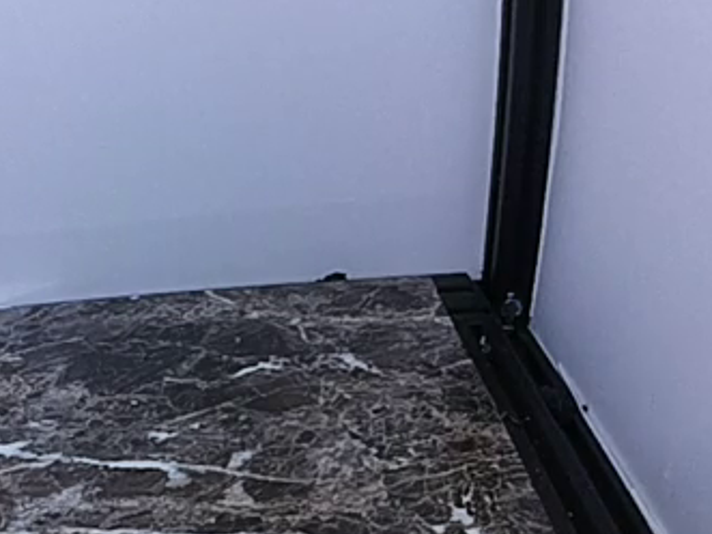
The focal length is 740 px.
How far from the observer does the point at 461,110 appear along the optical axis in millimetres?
474

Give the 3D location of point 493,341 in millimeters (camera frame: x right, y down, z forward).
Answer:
(83, 44, 436)

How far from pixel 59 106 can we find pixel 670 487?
406 mm

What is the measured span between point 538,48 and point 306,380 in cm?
24.6

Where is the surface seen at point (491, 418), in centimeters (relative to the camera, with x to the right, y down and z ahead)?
(6.5, 7.1, 34.3)

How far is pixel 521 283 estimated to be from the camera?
1.655ft

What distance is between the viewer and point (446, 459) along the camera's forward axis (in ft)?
1.038

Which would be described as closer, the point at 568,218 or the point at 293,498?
the point at 293,498

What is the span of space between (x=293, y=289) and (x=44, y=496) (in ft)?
0.697

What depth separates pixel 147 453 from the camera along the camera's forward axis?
1.038ft

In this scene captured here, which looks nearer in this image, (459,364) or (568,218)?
(459,364)

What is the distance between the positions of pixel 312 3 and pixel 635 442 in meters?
0.310

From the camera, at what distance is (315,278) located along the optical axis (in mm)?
503

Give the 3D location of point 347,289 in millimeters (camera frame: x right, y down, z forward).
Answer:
(-5, 14, 458)

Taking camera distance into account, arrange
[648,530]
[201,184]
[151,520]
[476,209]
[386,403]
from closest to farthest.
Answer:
[151,520] → [648,530] → [386,403] → [201,184] → [476,209]

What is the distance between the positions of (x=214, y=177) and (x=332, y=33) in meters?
0.117

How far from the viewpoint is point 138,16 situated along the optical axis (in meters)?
0.413

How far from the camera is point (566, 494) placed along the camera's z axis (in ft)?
1.018

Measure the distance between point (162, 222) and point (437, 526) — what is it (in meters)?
0.280

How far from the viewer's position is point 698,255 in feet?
1.001

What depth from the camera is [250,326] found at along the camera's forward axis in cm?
41.9

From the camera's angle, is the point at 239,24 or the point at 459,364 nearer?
the point at 459,364

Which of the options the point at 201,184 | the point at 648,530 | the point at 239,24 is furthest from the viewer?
the point at 201,184
